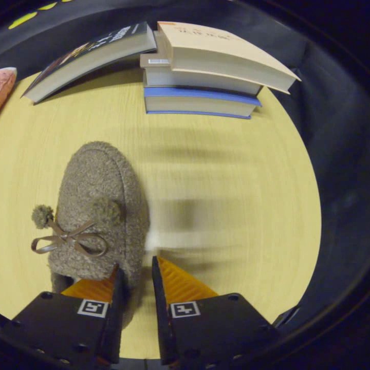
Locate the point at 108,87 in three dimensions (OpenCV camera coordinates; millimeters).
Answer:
(-119, -196, 213)

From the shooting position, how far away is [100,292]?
7.0cm

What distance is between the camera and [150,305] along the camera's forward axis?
127 mm

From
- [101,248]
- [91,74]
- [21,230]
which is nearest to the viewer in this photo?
[101,248]

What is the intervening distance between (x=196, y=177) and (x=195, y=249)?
3.45 inches

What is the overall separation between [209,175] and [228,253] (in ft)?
0.329

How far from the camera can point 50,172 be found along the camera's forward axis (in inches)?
6.17

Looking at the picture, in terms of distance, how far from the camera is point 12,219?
124mm

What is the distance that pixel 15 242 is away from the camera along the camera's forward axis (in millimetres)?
115

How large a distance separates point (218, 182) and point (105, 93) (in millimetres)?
233

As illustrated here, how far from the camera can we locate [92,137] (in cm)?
18.0

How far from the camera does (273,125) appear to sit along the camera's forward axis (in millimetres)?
241

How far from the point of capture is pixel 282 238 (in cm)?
17.5

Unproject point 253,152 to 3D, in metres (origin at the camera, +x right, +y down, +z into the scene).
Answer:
(0.097, -0.051, 0.209)

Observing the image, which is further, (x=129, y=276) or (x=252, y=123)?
(x=252, y=123)

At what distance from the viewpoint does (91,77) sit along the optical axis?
0.715ft

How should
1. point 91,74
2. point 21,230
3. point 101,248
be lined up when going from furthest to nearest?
1. point 91,74
2. point 21,230
3. point 101,248

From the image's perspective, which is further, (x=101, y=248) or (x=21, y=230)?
(x=21, y=230)

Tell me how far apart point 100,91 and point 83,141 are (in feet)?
0.403

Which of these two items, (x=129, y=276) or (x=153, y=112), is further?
(x=153, y=112)

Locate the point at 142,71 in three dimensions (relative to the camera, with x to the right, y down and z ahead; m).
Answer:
(-0.063, -0.250, 0.234)

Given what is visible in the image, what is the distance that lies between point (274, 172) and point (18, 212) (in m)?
0.353
